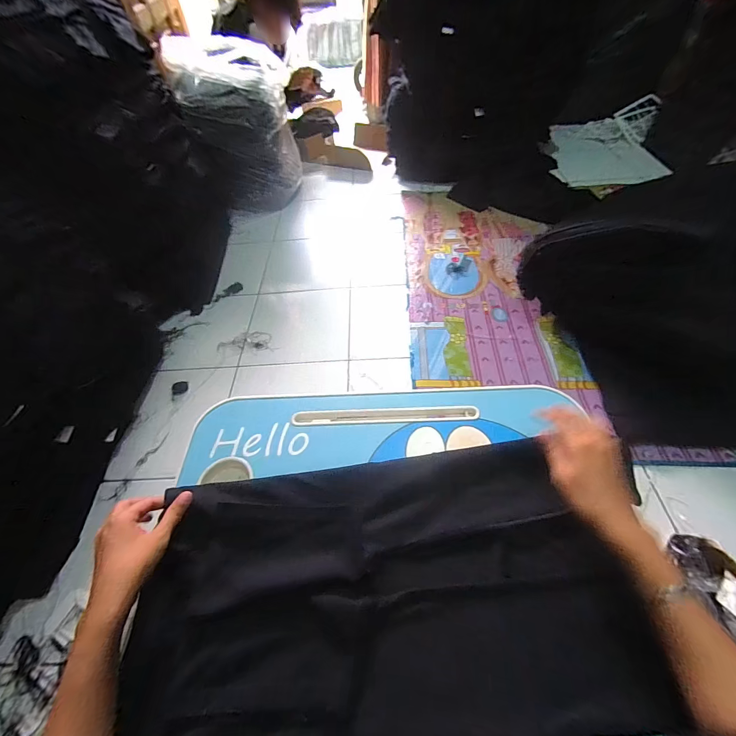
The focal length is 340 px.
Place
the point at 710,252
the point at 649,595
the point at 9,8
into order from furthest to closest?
the point at 710,252
the point at 9,8
the point at 649,595

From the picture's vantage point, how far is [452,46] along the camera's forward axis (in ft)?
3.722

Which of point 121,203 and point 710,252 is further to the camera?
point 710,252

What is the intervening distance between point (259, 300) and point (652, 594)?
1090 millimetres

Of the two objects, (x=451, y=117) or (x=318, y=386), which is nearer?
(x=318, y=386)

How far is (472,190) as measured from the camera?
1.402m

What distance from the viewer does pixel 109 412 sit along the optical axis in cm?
74.1

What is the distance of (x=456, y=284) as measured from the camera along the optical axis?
3.500 feet

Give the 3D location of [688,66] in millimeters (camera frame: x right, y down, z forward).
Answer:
(1254, -1179, 1323)

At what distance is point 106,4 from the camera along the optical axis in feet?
2.748

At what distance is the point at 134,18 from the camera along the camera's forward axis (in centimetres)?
113.4

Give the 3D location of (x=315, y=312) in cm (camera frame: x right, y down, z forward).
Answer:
(-16.2, -17.1, 104.7)

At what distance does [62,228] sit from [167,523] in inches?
23.95

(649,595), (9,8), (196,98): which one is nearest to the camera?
(649,595)

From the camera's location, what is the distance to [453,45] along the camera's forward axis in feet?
3.705

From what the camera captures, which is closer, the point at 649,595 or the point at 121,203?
the point at 649,595

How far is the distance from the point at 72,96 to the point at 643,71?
227.3cm

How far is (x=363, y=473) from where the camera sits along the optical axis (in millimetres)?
449

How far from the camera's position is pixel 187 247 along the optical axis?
1053 millimetres

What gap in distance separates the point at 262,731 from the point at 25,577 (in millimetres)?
594

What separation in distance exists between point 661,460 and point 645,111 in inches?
70.75

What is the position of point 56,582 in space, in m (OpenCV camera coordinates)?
(-0.558, 0.385, 0.606)

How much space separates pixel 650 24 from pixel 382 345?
1.906m
